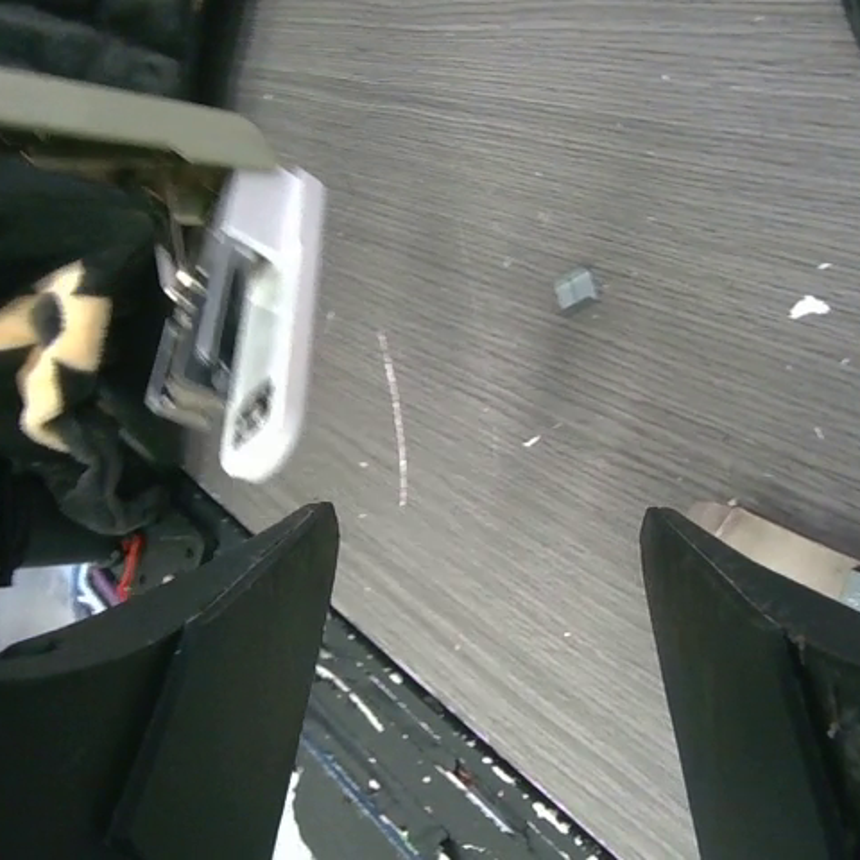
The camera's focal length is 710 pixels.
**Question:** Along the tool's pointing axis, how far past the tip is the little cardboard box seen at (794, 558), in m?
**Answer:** 0.024 metres

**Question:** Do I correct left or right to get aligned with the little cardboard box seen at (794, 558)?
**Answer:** Right

